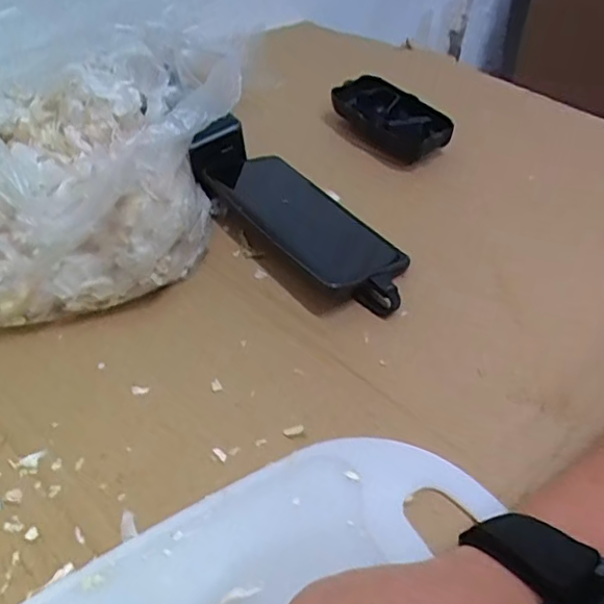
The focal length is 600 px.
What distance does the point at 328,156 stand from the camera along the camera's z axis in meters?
0.525

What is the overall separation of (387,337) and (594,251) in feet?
0.527

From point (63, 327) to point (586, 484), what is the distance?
0.317 metres

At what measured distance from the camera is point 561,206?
0.428 m

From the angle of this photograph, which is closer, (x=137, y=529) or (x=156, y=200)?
(x=137, y=529)

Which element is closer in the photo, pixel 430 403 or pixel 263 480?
pixel 263 480

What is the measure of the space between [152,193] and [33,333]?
12.3 centimetres

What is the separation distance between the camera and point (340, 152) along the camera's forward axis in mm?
517

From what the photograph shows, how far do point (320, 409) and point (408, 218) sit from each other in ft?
0.569

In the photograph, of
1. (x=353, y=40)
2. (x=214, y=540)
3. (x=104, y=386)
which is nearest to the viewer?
(x=214, y=540)

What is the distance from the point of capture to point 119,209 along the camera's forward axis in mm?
392

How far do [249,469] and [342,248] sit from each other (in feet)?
0.591

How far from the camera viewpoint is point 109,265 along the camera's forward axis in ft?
1.256

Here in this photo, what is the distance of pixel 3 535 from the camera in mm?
306

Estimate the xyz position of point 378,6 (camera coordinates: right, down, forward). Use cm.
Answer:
(10.2, -39.4, 79.9)

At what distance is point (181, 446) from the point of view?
336mm

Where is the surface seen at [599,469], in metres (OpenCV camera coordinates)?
(0.125, 0.070, 0.252)

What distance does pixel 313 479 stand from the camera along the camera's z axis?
315 mm

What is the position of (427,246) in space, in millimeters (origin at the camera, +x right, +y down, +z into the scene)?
(89, -39, 423)

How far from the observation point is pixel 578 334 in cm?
36.9

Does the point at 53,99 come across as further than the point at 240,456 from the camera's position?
Yes

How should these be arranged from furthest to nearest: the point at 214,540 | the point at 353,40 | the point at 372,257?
the point at 353,40
the point at 372,257
the point at 214,540

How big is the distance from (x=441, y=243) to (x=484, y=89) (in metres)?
0.229
